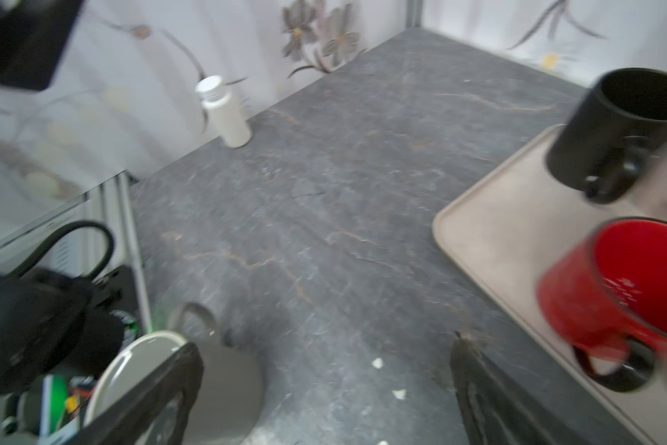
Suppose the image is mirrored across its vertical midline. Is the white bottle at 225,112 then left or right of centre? right
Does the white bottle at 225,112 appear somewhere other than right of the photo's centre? yes
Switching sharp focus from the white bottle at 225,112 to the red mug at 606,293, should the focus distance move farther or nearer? nearer
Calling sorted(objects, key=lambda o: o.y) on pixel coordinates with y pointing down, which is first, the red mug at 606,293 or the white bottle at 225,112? the white bottle
